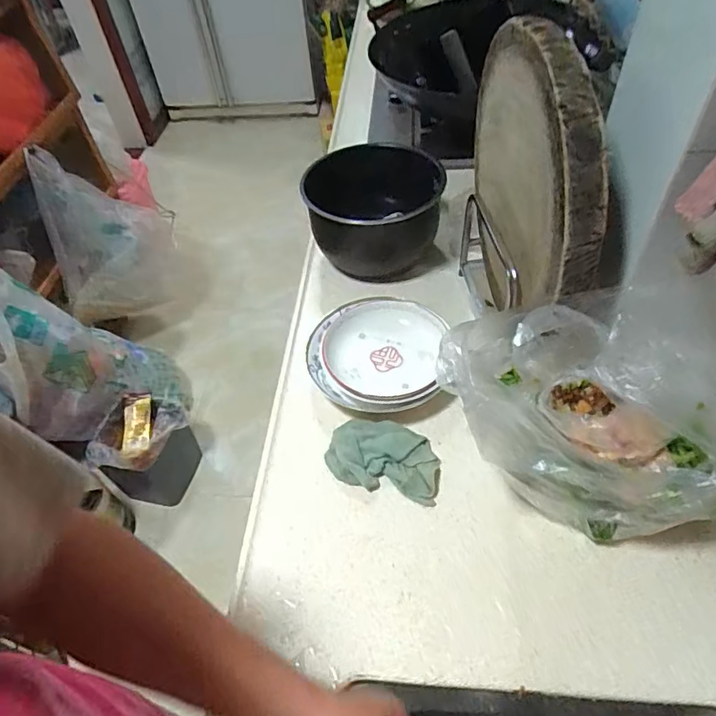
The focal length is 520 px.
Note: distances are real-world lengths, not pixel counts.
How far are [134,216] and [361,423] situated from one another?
1.215m

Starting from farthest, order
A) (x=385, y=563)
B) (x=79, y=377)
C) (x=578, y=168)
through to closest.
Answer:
(x=79, y=377)
(x=385, y=563)
(x=578, y=168)

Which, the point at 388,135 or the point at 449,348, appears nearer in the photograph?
the point at 449,348

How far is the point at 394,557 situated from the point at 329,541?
0.259ft

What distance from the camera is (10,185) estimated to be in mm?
1426

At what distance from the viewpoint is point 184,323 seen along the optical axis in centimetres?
196.2

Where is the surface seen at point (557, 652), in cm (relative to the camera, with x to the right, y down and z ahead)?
(19.8, 29.2, 51.4)

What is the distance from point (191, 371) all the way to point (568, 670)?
1671mm

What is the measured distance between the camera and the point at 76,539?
0.376 m

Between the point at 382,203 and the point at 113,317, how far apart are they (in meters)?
1.198

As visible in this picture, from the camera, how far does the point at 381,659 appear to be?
0.523 meters

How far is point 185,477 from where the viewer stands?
145.1 cm

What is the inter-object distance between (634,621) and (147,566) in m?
0.480

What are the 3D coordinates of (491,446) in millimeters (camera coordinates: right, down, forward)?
(134, 89, 521)

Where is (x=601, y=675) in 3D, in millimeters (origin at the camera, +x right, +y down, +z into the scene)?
(234, 305, 498)

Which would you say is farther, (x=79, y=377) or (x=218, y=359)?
(x=218, y=359)

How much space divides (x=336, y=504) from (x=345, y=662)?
0.170 metres

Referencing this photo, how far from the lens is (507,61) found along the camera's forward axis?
611 millimetres

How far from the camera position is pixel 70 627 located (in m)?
0.375

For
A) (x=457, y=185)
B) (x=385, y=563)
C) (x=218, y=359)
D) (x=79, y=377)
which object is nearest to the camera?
(x=385, y=563)

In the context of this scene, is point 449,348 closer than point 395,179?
Yes

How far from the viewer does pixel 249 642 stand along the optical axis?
1.348ft

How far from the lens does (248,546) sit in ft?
1.991
